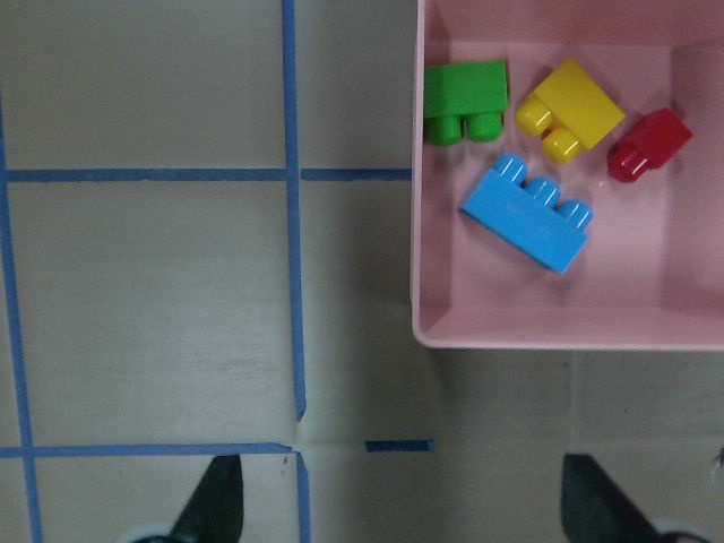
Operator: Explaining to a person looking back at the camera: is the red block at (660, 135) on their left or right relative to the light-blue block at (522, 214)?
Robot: left
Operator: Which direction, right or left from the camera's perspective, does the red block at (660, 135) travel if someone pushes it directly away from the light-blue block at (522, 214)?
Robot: right
